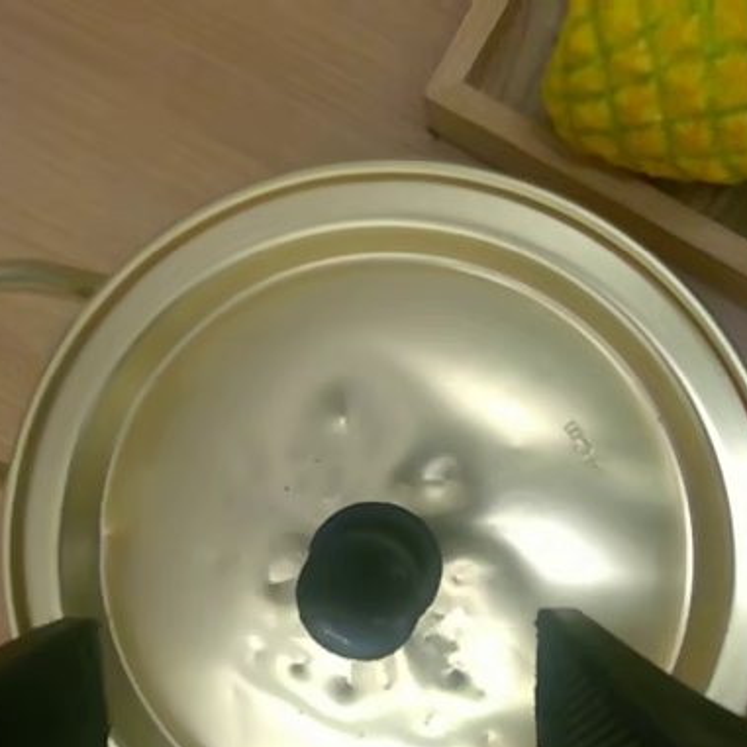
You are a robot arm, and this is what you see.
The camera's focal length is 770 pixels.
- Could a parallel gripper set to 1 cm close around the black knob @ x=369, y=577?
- no
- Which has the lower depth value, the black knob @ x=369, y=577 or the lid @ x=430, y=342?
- the black knob
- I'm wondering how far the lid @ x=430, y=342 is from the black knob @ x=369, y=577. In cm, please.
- approximately 5.4 cm
